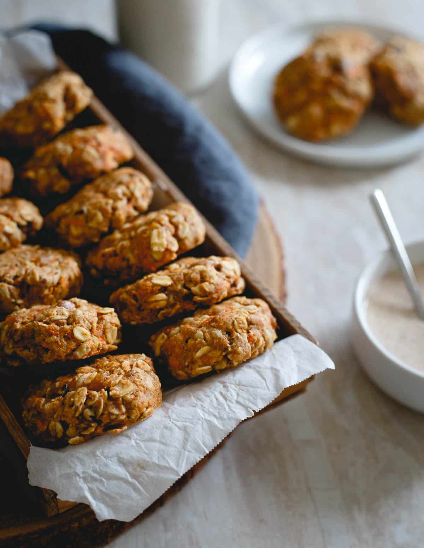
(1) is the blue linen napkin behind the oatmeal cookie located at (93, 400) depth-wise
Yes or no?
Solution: yes
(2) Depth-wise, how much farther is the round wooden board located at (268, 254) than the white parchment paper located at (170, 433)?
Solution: 0.129 m
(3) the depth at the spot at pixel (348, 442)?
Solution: 0.494 m
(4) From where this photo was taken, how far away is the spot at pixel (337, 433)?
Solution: 0.497 m
